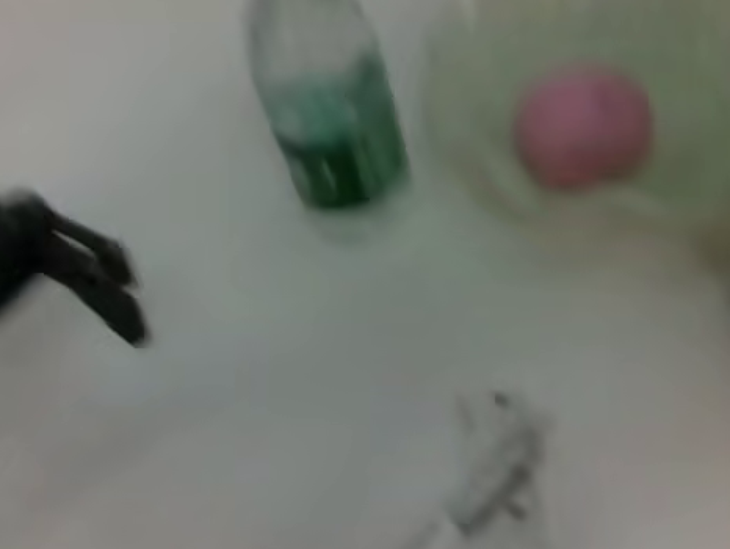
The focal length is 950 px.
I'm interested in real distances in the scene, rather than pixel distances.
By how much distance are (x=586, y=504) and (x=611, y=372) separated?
6.1 centimetres

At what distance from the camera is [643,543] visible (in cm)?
36.3

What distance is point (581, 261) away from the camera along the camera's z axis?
444mm

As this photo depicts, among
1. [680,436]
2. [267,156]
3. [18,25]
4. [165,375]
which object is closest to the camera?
[680,436]

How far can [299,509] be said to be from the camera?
395mm

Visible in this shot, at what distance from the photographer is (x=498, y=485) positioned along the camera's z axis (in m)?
0.39

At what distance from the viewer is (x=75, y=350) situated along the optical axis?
1.537 feet

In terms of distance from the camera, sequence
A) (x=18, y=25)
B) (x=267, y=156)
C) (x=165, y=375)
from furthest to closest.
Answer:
1. (x=18, y=25)
2. (x=267, y=156)
3. (x=165, y=375)

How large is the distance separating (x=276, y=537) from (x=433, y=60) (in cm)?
28.7

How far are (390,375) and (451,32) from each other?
8.80 inches

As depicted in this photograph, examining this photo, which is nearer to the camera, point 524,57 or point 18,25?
point 524,57

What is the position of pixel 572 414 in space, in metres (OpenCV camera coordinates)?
(0.088, 0.059, 0.399)

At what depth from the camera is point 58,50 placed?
0.62 metres

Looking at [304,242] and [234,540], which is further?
[304,242]

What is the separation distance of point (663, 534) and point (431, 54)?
0.30 metres

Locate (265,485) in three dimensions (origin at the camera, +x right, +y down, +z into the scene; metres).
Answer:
(-0.043, 0.090, 0.405)

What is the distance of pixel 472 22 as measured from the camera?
53.7cm

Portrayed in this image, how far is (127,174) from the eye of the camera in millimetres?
538

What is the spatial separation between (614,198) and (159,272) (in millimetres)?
232

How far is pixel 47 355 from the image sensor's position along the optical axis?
1.541 ft

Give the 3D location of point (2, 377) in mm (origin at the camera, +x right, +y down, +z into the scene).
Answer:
(-176, 50, 467)

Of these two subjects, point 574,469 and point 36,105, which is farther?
point 36,105

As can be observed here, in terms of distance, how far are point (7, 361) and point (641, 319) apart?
0.998ft
